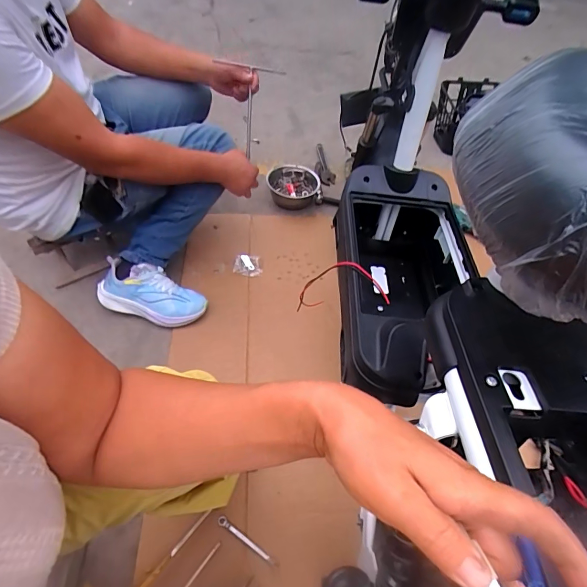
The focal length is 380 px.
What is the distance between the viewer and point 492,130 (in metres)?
0.274

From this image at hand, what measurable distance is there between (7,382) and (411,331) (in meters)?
0.460

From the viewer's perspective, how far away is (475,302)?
383 mm

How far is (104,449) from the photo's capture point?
0.291 m

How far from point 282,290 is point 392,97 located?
550 millimetres

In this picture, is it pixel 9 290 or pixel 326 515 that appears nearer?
pixel 9 290

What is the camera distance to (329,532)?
0.729 meters

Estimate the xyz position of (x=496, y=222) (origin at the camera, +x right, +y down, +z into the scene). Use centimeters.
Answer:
(13.3, -4.6, 24.8)

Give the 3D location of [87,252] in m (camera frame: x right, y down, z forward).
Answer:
(-0.573, -0.115, 1.054)

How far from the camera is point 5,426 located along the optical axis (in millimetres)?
205

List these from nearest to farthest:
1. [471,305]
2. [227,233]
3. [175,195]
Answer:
[471,305] → [175,195] → [227,233]

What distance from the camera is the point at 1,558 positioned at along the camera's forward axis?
20.8 cm

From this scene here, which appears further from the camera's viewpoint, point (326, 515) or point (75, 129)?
point (326, 515)

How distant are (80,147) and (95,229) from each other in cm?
24.6

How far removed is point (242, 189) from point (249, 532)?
2.489ft

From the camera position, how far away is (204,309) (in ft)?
3.244

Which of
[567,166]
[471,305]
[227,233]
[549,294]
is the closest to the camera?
[567,166]

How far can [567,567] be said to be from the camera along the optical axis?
7.10 inches

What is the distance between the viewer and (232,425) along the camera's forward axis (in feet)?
0.876

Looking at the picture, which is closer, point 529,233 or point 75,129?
point 529,233

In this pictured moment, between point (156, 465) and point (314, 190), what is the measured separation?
1151mm

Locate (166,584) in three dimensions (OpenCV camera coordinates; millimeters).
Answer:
(-224, 514, 668)

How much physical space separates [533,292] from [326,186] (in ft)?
3.980
